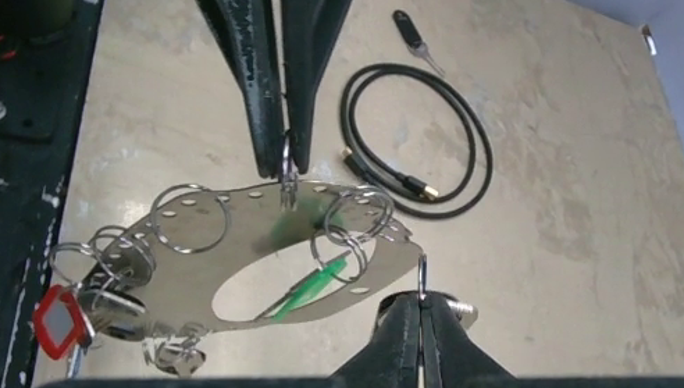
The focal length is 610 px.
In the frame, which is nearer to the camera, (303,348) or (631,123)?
(303,348)

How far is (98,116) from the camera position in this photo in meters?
0.46

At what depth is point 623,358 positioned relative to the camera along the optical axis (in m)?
0.55

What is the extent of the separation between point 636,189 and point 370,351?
67.5cm

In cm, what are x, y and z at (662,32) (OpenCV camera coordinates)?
(49.1, -24.8, 85.8)

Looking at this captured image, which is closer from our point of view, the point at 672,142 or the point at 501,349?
the point at 501,349

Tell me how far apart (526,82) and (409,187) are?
0.25 m

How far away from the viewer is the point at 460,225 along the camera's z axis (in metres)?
0.55

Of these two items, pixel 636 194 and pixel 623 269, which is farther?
pixel 636 194

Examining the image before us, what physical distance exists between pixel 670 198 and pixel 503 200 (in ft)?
0.91

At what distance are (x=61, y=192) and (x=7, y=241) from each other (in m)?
0.04

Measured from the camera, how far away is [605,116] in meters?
0.72

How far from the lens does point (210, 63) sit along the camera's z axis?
1.685 ft

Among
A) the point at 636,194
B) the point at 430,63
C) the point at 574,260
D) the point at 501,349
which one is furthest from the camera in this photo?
the point at 636,194

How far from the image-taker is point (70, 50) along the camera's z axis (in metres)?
0.46

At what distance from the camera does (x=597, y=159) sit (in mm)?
670

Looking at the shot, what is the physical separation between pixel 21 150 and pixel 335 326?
0.24 metres

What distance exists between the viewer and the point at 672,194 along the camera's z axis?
70.4 cm

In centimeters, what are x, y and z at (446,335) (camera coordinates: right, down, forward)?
(1.8, 2.4, 10.3)

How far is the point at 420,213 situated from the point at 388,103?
0.12 meters

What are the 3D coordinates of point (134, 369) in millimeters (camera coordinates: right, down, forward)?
(-125, 107, 394)

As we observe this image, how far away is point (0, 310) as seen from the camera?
378 mm

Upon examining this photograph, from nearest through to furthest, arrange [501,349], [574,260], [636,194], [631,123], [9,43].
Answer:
[9,43], [501,349], [574,260], [636,194], [631,123]
